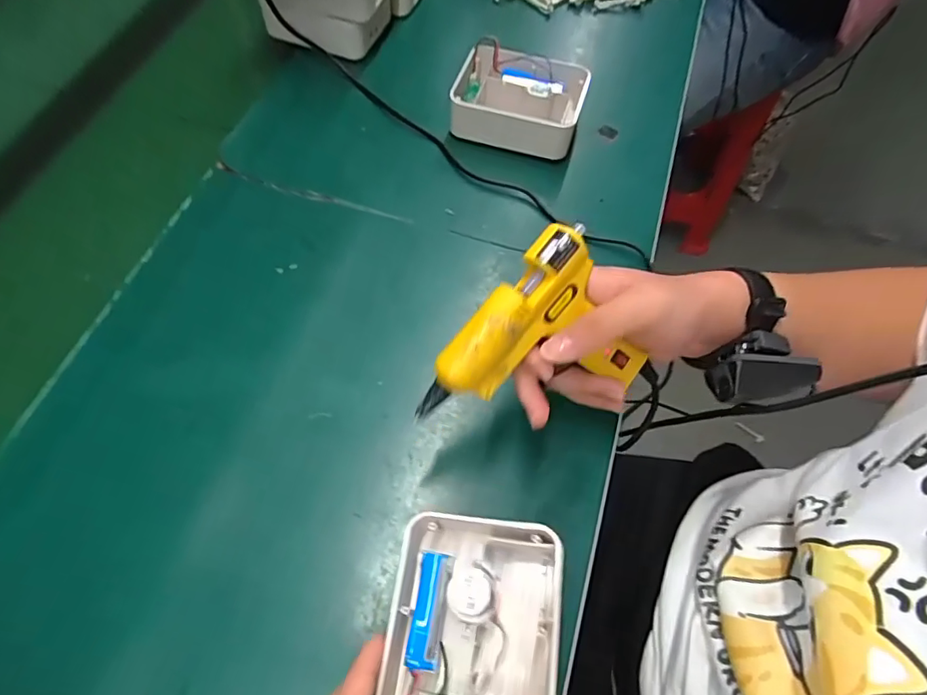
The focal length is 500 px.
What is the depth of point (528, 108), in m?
0.49
